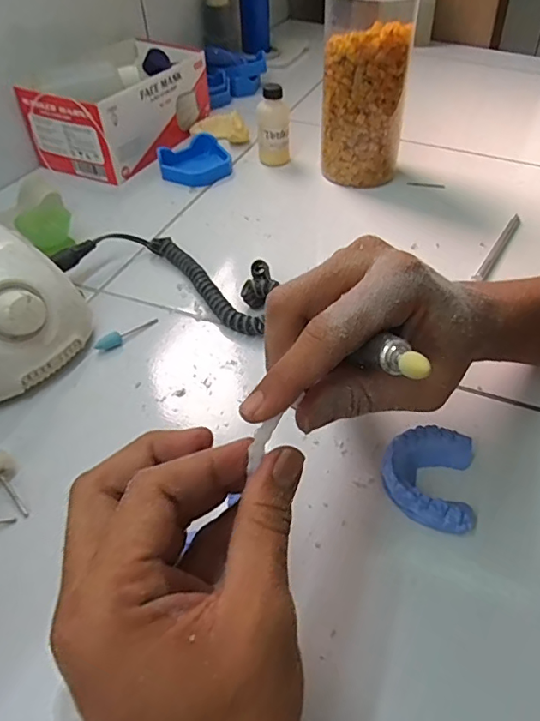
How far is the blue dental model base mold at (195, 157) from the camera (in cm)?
57.2
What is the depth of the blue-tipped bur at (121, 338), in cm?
38.0
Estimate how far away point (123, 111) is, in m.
0.55
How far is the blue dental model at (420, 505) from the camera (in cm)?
30.6
